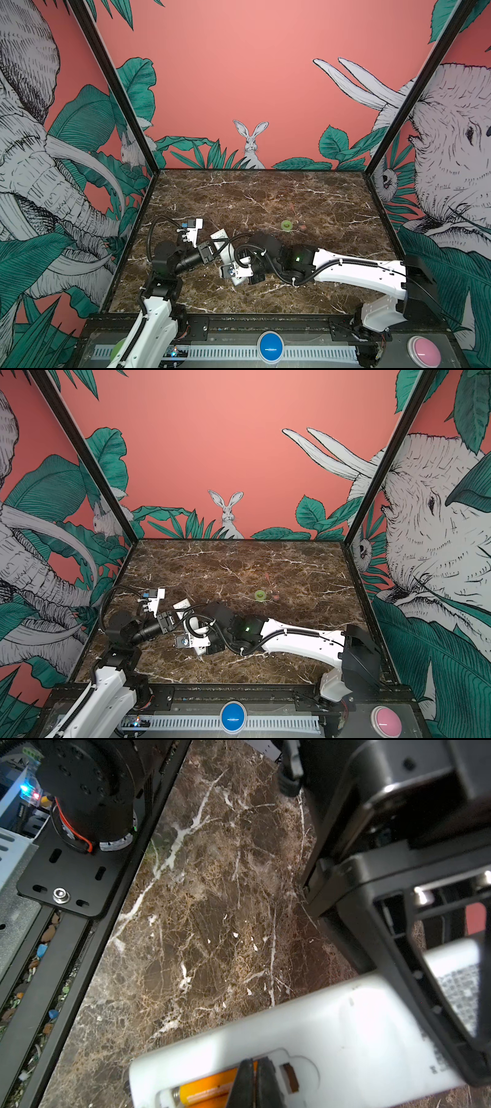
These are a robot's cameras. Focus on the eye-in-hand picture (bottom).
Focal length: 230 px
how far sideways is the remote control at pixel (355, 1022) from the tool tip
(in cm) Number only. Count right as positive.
4.2

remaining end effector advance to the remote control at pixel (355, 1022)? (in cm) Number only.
0.7

